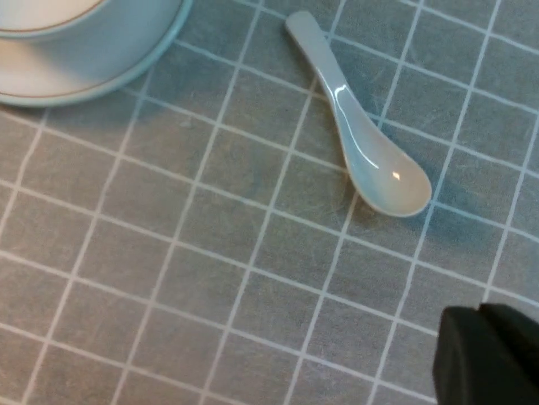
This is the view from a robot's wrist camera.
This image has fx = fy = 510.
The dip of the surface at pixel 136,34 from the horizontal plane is 4 deg.
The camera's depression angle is 84 deg.
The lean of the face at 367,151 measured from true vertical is 78 deg.
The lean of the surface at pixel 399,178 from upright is 63 deg.
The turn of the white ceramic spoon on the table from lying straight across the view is 58 deg.
